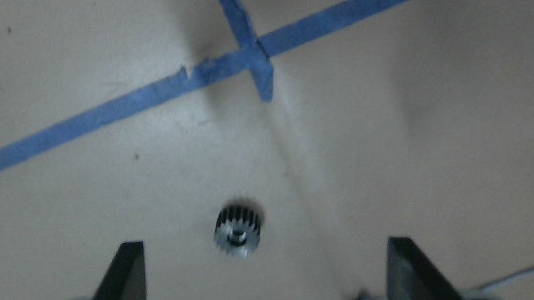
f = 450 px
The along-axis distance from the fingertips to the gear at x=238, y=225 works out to 4.8 cm.
